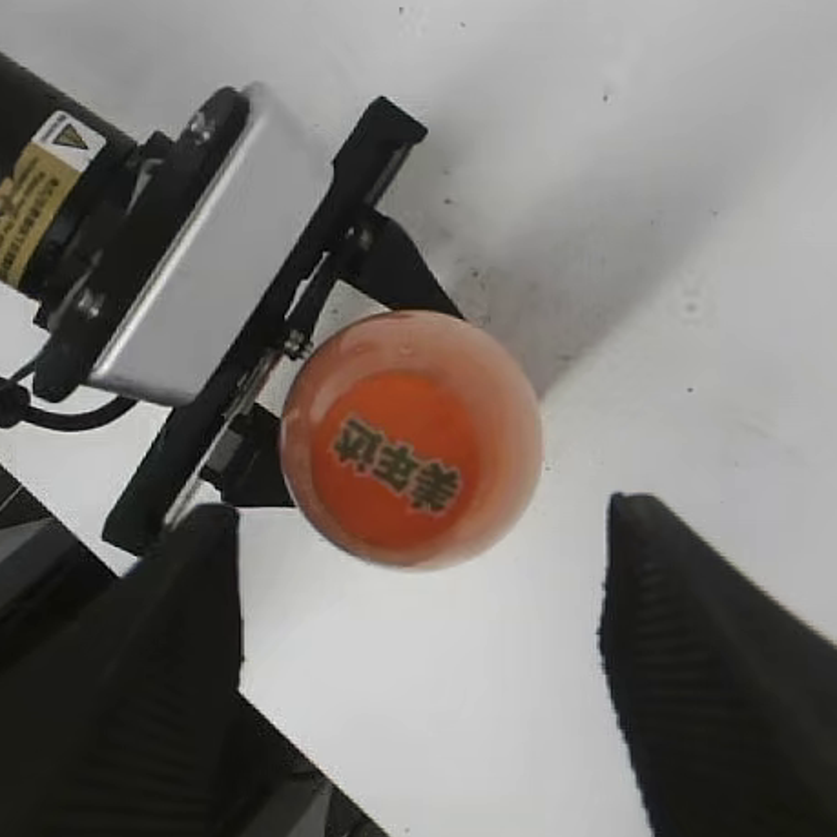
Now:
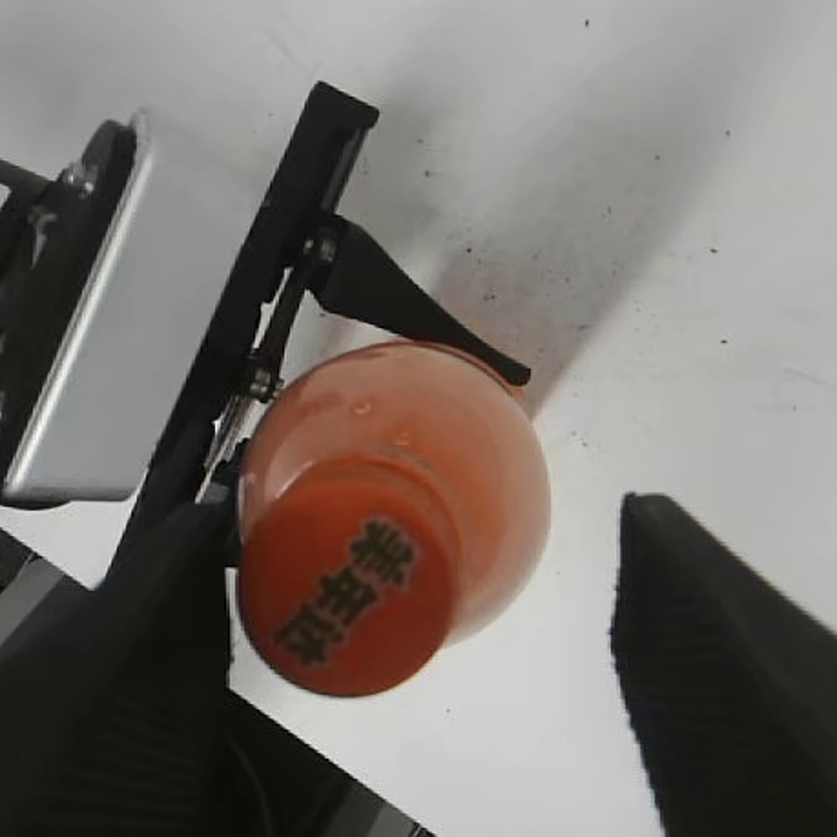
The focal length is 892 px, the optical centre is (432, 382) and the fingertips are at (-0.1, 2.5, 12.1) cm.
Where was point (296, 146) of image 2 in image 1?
[351, 146]
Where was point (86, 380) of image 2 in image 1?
[176, 295]
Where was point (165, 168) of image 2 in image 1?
[271, 130]
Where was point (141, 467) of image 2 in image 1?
[201, 380]
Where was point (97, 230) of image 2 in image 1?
[207, 171]
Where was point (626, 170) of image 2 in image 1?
[623, 227]
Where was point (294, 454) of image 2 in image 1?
[342, 382]
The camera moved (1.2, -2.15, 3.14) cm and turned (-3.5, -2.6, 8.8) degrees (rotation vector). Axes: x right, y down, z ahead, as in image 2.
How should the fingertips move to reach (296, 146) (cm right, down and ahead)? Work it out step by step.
In image 1: (351, 146)
Lens distortion: small
Without the rotation = (351, 146) rotated by (3.5, 2.6, -8.8) degrees = (351, 100)
Shift in x = 351 - 296 = 55 px
Pixels from centre = 351 - 432 = -81 px
Depth = (focal length * move right - pixels from centre * move ahead) / shift = (892 * 1.2 - (-81) * 3.14) / 55 = (1070.4 - (-254.34)) / 55 = 1324.74 / 55 = 24.1 cm
Right of the camera = (x - centre x) * depth / focal length = (296 - 432) * 24.1 / 892 = -3.7 cm
Down from the camera = (y - centre y) * depth / focal length = (146 - 382) * 24.1 / 892 = -6.4 cm
From the fingertips = (right, down, depth) - fingertips = (-3.7, -6.4, 24.1) - (-0.1, 2.5, 12.1) = (-3.6, -8.9, 12.0) cm
Between the fingers? no
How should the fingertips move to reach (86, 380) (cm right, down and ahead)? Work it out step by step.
In image 1: (176, 295)
Lens distortion: small
Without the rotation = (176, 295) rotated by (3.5, 2.6, -8.8) degrees = (203, 278)
Shift in x = 203 - 86 = 117 px
Pixels from centre = 203 - 432 = -229 px
Depth = (focal length * move right - pixels from centre * move ahead) / shift = (892 * 1.2 - (-229) * 3.14) / 117 = (1070.4 - (-719.06)) / 117 = 1789.46 / 117 = 15.3 cm
Right of the camera = (x - centre x) * depth / focal length = (86 - 432) * 15.3 / 892 = -5.9 cm
Down from the camera = (y - centre y) * depth / focal length = (380 - 382) * 15.3 / 892 = 0.0 cm
From the fingertips = (right, down, depth) - fingertips = (-5.9, 0.0, 15.3) - (-0.1, 2.5, 12.1) = (-5.8, -2.5, 3.2) cm
Between the fingers? no
